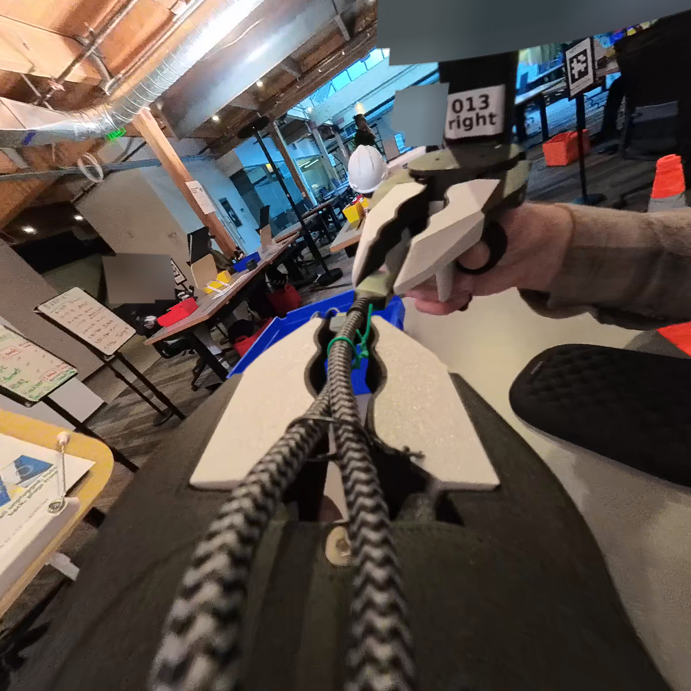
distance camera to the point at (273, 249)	3652 mm
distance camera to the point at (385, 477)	71 mm
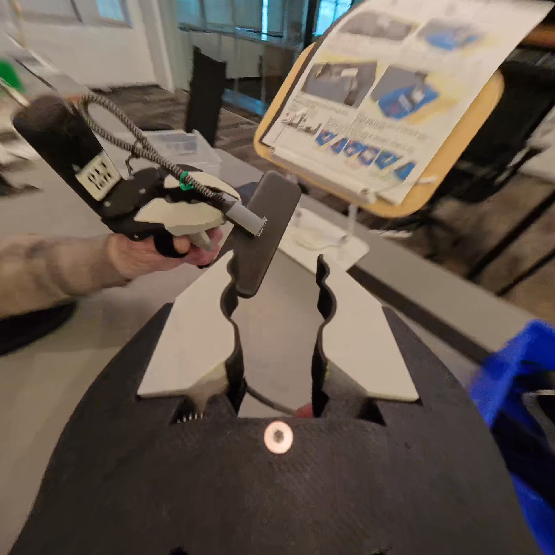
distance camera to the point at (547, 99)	1322 mm
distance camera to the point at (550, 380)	288 mm
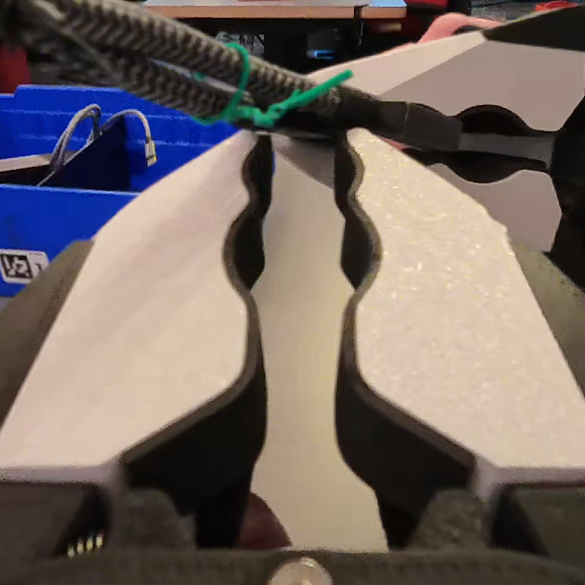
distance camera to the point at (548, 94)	169 mm
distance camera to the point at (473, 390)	73 mm
